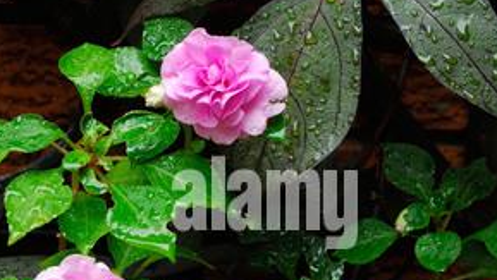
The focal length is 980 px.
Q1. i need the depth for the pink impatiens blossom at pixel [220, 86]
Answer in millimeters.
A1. About 375 mm.

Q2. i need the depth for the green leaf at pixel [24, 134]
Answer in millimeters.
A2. About 394 mm.

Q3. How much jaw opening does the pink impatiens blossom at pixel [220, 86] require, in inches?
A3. About 2 in.

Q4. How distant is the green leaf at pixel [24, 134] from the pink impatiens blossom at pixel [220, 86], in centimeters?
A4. About 8 cm.

